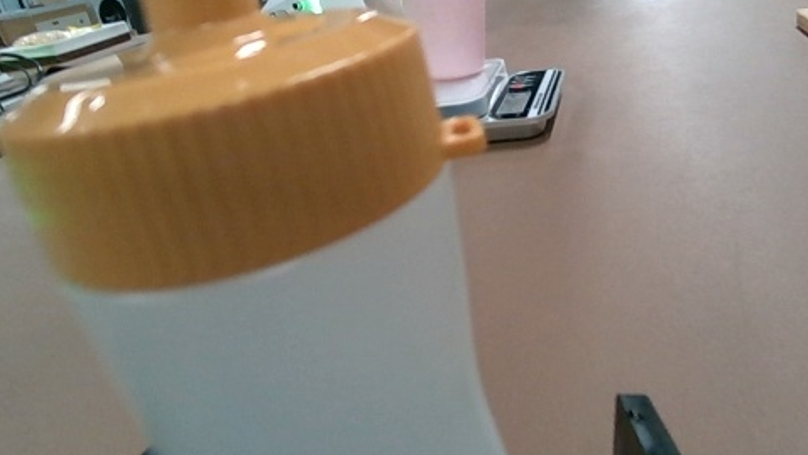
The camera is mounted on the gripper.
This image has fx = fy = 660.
If this image were a map with north pointing up, which of the bottle located at (239, 200) or the pink cup would lie further north?
=> the pink cup
If this photo were printed across a two-page spread, which page would the bottle located at (239, 200) be on, right or left?
=> left
